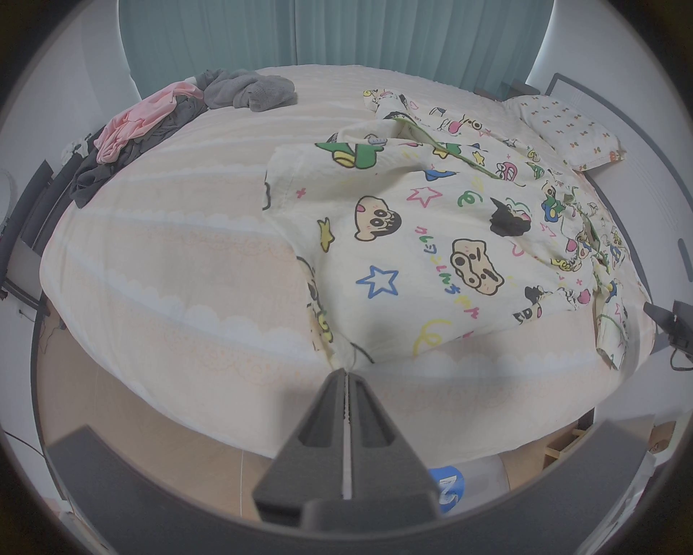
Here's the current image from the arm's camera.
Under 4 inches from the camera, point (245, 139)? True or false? false
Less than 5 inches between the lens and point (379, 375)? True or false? true
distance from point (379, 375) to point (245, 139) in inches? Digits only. 12.1
